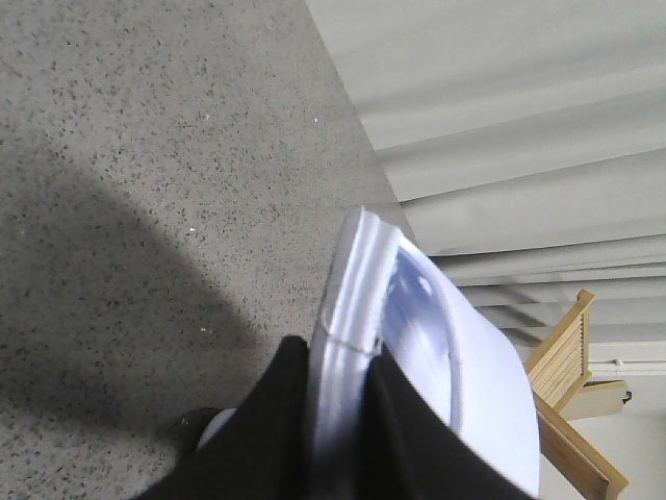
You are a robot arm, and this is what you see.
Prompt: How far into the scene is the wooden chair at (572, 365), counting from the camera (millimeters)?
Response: 1086

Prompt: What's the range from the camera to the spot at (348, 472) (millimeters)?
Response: 90

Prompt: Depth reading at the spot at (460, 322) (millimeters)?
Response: 145

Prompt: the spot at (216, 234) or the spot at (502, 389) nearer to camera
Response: spot at (502, 389)

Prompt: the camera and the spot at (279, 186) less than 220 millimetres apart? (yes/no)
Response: no

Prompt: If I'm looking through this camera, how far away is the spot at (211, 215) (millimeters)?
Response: 338

